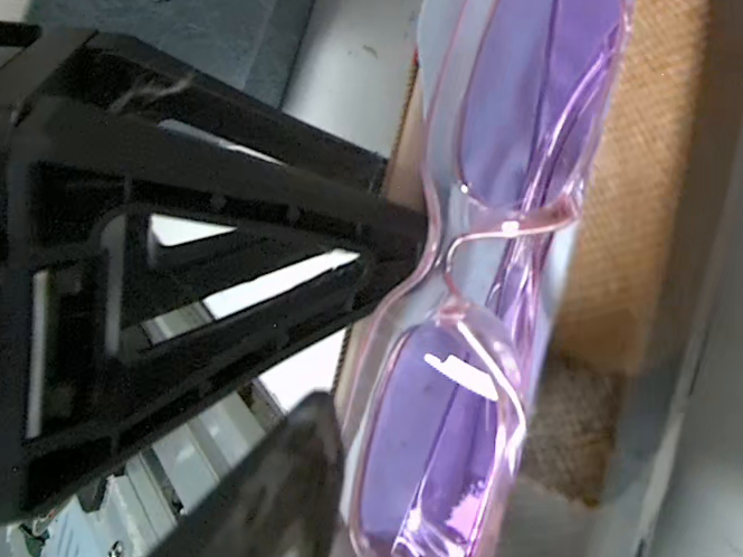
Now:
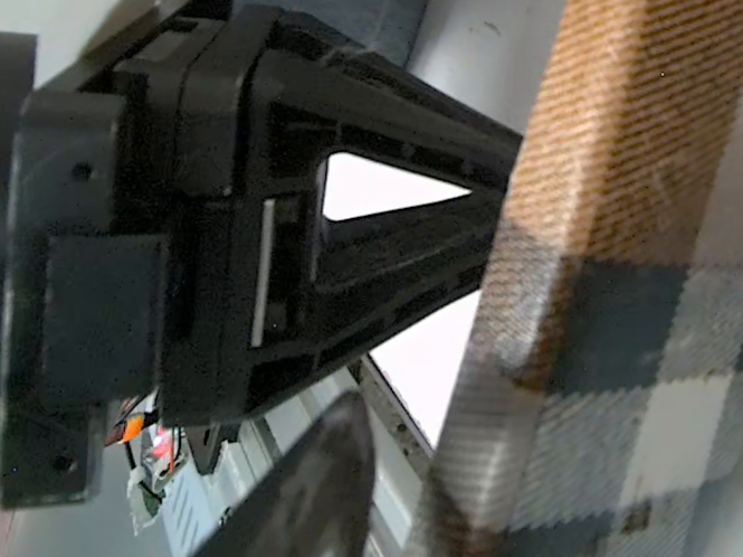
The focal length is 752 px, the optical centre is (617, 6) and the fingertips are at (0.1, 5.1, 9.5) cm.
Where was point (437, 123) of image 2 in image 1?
[256, 169]
